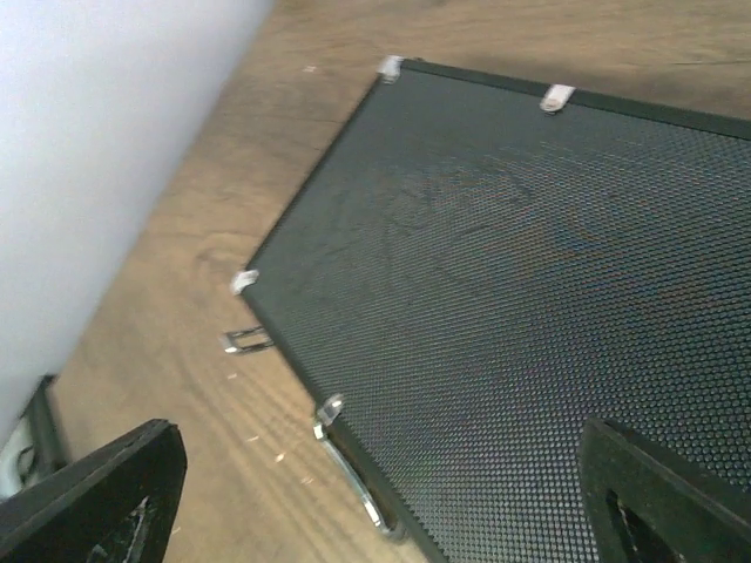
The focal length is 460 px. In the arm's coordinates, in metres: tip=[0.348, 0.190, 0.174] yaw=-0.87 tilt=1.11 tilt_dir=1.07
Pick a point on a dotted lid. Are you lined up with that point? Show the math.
Dotted lid: at (493, 258)
Going straight down, the gripper lands at: (539, 493)
Offset right in the image: about -0.002 m
Offset up in the image: about 0.098 m
Image right, in the arm's axes = (cos(yaw), sin(yaw)) = (cos(-0.87), sin(-0.87)) = (0.645, -0.764)
Image up, in the arm's axes = (-sin(yaw), cos(yaw)) = (0.764, 0.645)
Move = offset right * image right + offset up * image up = -0.002 * (0.645, -0.764) + 0.098 * (0.764, 0.645) = (0.074, 0.065) m
Target = tip + move = (0.348, 0.190) + (0.074, 0.065) = (0.422, 0.255) m
Length of the move = sqrt(0.074^2 + 0.065^2) = 0.098 m
Lined up (within 0.02 m)? 0.098 >= 0.02, so no
